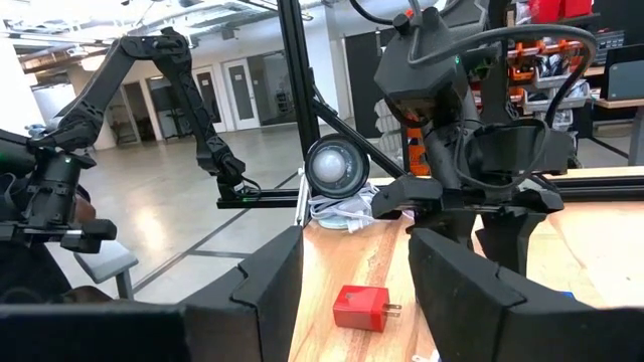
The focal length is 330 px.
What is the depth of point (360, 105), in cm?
466.2
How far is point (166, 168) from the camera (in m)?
5.089
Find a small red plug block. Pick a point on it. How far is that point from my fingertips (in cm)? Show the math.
Where the fingertips would meet: pixel (354, 236), depth ≈ 10.9 cm
Small red plug block: pixel (363, 308), depth ≈ 35.5 cm
Ahead = object depth − fingertip depth = 35.5 − 10.9 = 24.6 cm
Right of the fingertips ≈ 3.4 cm
Down from the fingertips ≈ 12.1 cm
Straight-line distance = √(ahead² + right² + down²) = √(24.6² + 3.4² + 12.1²) = 27.6 cm
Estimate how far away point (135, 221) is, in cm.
347.2
